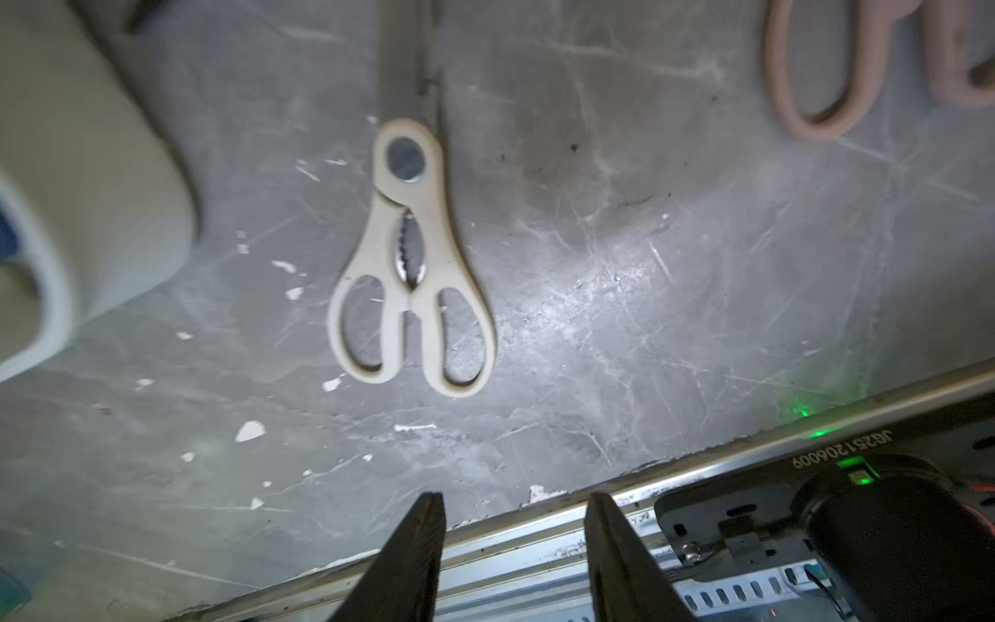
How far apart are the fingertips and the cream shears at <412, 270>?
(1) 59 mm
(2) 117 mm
(2) 117 mm
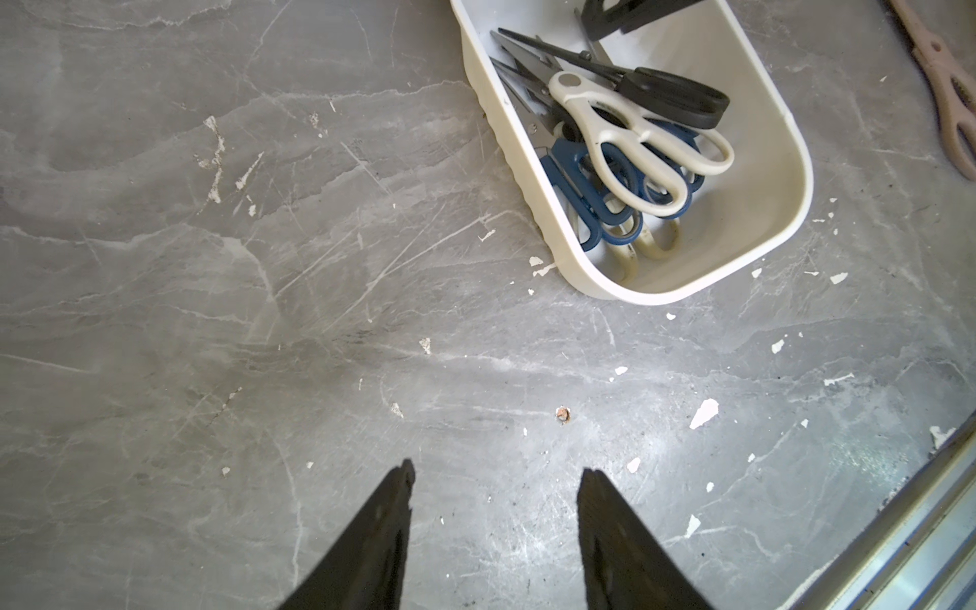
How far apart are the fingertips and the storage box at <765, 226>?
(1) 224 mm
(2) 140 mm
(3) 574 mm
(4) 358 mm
(1) 224 mm
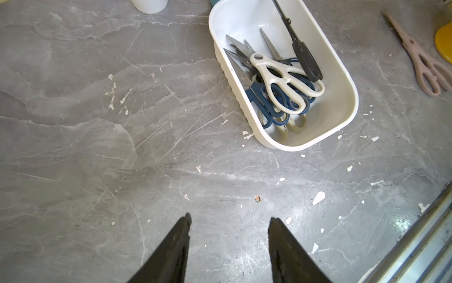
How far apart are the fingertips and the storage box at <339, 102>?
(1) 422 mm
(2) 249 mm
(2) 249 mm
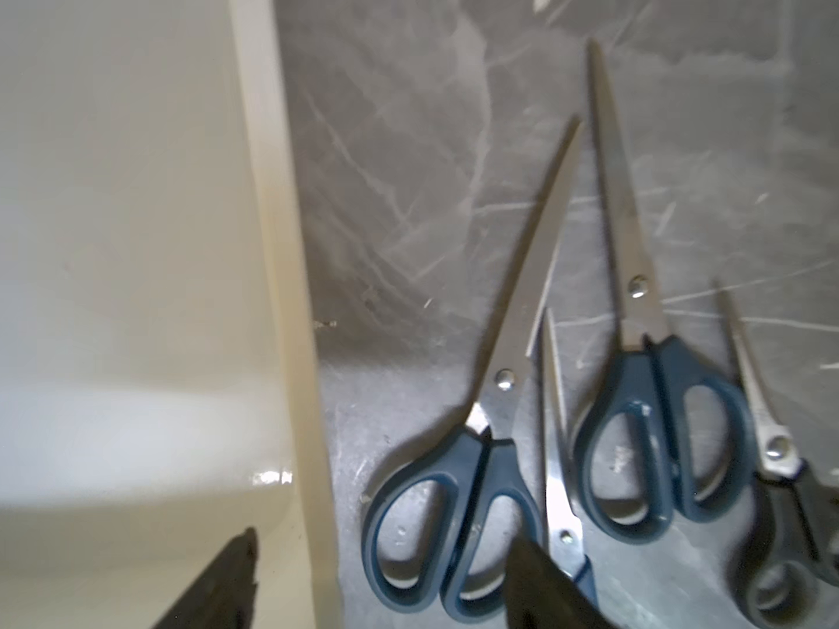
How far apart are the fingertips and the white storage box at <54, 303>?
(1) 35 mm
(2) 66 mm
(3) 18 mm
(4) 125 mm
(4) 125 mm
